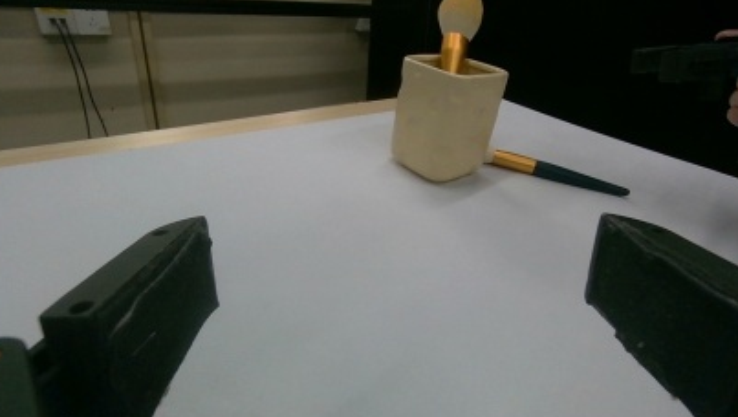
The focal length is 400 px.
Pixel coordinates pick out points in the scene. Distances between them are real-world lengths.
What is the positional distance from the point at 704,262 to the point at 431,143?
0.319 m

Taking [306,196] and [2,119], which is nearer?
[306,196]

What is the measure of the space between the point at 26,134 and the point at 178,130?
108.4 centimetres

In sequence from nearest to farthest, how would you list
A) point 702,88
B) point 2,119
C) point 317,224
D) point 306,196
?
point 317,224
point 306,196
point 702,88
point 2,119

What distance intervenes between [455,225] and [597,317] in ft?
0.403

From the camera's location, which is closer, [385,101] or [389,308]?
[389,308]

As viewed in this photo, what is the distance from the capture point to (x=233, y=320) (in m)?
0.225

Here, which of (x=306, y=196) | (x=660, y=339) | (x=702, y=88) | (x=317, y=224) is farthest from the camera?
(x=702, y=88)

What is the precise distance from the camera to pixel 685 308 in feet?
0.218

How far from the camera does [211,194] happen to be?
336 millimetres

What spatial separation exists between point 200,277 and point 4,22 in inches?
56.50

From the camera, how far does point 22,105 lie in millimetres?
1140

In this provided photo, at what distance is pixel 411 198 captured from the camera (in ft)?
1.220

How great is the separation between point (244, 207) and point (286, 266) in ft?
0.271

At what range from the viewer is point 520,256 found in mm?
311

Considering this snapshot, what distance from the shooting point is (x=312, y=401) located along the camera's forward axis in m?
0.190

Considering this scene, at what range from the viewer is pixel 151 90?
1367 millimetres

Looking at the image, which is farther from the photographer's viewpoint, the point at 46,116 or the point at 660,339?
the point at 46,116

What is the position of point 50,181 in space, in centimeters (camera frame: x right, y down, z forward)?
(-26.6, -2.2, 32.3)

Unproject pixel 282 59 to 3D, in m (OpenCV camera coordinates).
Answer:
(-0.355, -0.614, 1.620)

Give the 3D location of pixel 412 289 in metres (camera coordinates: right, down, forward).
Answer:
(0.029, 0.054, 0.265)

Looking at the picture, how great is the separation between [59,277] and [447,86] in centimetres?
31.9

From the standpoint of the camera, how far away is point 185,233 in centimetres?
8.2
